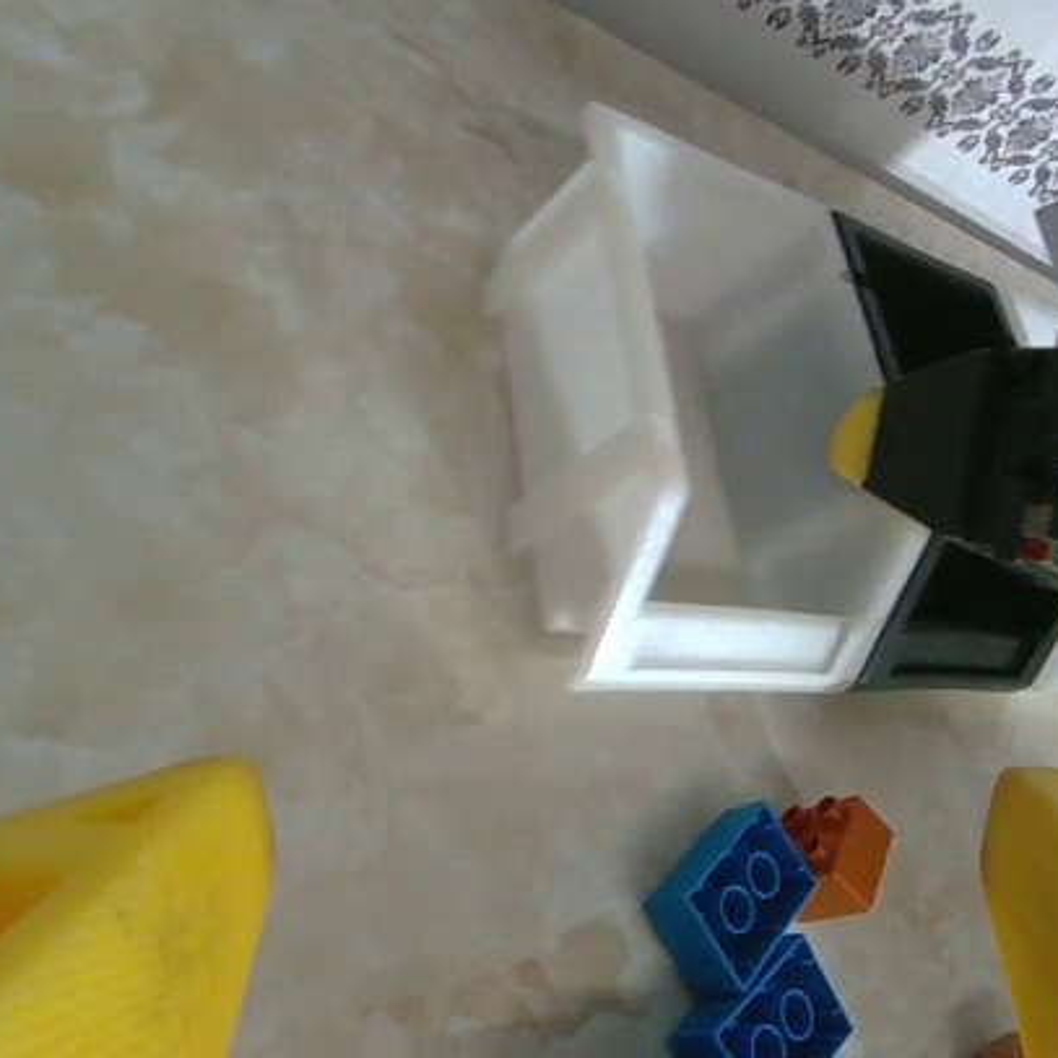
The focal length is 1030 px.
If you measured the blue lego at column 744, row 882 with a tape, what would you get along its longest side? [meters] Around 0.052 metres long.
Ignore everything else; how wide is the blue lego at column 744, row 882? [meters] Maybe 0.036 metres.
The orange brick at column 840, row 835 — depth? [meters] Approximately 0.327 metres.
